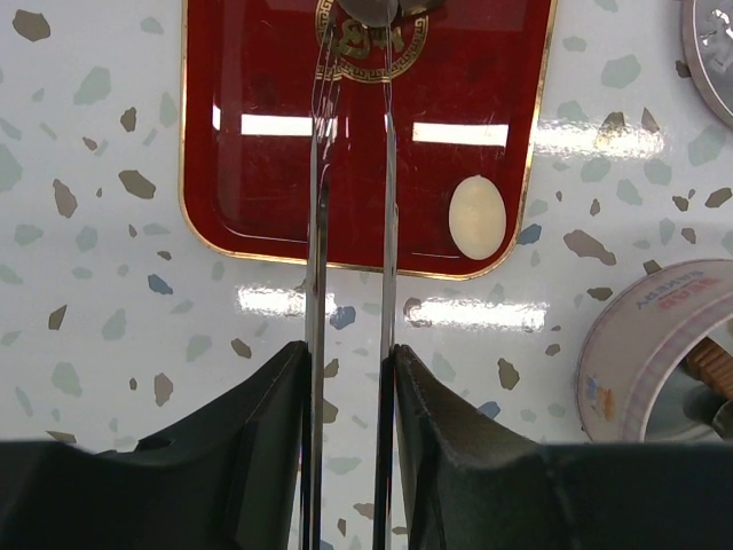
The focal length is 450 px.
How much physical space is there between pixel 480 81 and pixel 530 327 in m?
0.131

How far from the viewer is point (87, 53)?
0.742 ft

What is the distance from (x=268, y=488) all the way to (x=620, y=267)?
8.60 inches

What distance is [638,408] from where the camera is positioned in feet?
0.620

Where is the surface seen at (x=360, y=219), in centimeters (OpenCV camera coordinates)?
(-0.7, -3.1, 23.5)

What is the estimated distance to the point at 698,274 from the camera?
0.215 m

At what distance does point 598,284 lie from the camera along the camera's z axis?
23.9 cm

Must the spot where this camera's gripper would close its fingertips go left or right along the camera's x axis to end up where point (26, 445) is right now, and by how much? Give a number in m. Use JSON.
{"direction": "left", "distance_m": 0.018}

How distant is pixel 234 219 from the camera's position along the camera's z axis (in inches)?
9.37

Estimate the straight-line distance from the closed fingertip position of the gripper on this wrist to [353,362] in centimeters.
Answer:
10.8

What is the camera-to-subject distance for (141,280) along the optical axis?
249mm

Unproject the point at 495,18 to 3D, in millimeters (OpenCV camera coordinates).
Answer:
(59, -125, 214)

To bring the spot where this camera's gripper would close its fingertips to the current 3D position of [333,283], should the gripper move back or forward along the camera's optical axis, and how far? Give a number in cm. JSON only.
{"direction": "forward", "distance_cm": 9.6}

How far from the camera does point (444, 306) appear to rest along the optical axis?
0.245 meters

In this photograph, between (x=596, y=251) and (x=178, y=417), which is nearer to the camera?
(x=596, y=251)

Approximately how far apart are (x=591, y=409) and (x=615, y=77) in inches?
6.65

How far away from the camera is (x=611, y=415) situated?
210 mm

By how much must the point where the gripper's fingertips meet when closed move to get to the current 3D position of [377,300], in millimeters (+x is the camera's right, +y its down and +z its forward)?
(10, -12, 97)

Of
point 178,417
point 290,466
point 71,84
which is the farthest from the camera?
point 178,417

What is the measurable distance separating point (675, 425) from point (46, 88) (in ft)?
1.269

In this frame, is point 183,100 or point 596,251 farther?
point 596,251

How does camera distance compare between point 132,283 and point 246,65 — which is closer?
point 246,65

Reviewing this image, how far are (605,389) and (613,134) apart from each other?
12.7 centimetres

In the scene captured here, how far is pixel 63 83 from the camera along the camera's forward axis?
9.03 inches

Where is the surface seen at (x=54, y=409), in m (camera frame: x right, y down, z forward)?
(-0.193, 0.079, 0.267)

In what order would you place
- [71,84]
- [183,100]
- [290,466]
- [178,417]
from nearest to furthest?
[290,466], [183,100], [71,84], [178,417]

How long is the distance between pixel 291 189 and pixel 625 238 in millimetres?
178
